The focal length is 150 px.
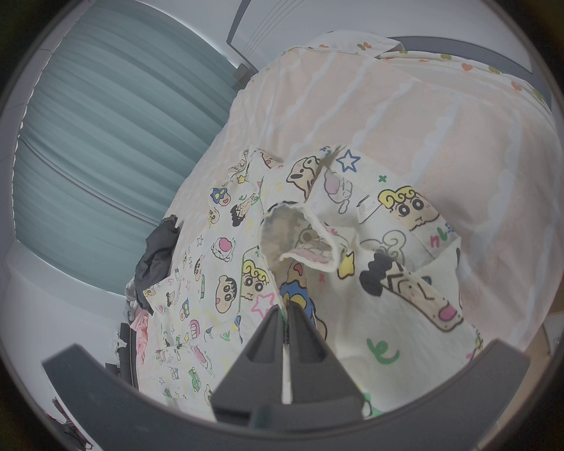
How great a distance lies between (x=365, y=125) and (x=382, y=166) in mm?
73

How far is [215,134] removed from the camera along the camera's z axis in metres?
1.234

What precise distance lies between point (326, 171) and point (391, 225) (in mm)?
80

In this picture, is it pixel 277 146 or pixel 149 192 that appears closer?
pixel 277 146

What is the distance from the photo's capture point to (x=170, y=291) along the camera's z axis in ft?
1.167

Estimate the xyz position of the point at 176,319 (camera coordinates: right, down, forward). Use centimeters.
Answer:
(-24.2, 21.5, 27.1)

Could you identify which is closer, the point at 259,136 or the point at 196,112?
the point at 259,136

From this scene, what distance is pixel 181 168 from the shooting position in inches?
49.32

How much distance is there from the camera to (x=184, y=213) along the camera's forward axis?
0.589m

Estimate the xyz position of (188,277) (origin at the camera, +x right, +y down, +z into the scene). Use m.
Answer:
(-0.207, 0.117, 0.295)

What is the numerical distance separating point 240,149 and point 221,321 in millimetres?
399

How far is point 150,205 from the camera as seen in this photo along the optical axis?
1265mm

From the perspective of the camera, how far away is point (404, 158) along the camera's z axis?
11.0cm

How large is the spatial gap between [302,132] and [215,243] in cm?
23.1

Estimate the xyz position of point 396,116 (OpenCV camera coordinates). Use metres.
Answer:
(0.129, -0.122, 0.122)

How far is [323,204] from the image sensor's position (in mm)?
134

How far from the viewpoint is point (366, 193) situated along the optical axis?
0.406 feet

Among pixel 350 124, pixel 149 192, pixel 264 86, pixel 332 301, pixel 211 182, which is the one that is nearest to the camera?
pixel 332 301

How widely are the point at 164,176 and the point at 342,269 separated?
169.1 cm

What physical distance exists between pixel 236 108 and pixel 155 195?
1352 millimetres

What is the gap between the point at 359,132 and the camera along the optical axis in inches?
6.00

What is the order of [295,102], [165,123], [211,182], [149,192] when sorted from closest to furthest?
[295,102] < [211,182] < [165,123] < [149,192]
